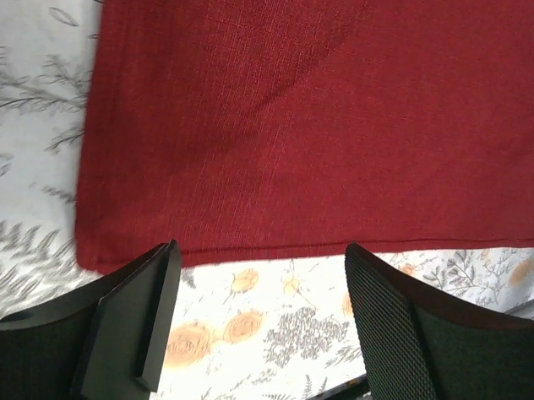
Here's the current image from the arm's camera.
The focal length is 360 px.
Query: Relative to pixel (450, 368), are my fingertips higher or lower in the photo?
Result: higher
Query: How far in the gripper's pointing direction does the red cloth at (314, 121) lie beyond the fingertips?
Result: 8.1 centimeters
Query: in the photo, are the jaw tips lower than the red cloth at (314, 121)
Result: yes
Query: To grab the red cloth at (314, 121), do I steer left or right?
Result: right
